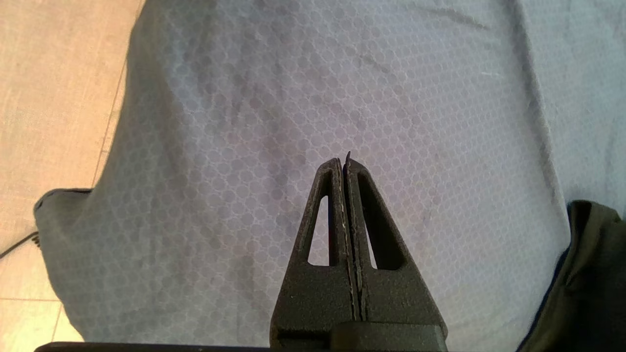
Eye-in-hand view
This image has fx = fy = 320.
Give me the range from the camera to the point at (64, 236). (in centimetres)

20.4cm

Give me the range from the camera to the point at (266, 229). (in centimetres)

18.2cm

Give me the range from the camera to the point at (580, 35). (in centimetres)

33.3cm

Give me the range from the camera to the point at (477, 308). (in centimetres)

27.5cm

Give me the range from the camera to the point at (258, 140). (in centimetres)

18.0cm

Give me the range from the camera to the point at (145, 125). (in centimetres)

18.6cm

